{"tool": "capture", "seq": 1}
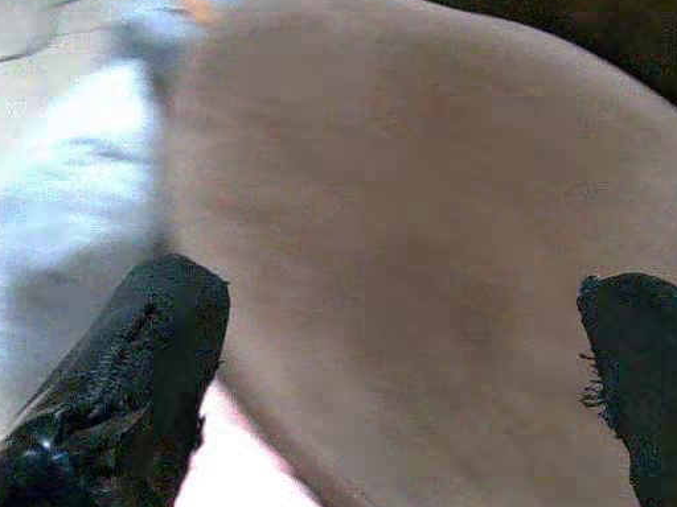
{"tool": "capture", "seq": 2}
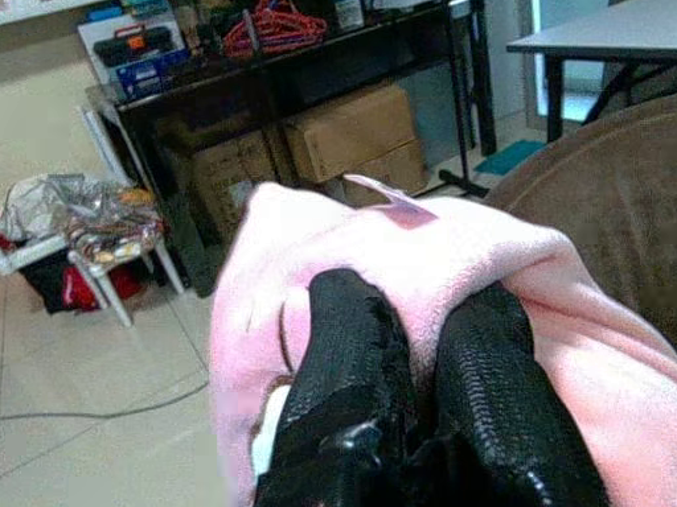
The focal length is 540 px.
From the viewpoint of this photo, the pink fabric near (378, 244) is 9.9 cm away.
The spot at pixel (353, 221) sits 11.6 cm from the camera.
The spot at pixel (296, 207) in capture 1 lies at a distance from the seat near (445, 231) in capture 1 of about 9.2 cm.
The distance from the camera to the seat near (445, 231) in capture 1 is 32.0 cm.
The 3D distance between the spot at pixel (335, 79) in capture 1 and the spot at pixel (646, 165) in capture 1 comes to 25.5 cm.
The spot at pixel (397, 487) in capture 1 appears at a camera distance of 24.5 cm.
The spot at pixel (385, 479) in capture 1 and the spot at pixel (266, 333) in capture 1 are 9.3 cm apart.
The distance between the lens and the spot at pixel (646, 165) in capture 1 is 40.8 cm.
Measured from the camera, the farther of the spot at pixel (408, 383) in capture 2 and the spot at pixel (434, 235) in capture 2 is the spot at pixel (434, 235) in capture 2.
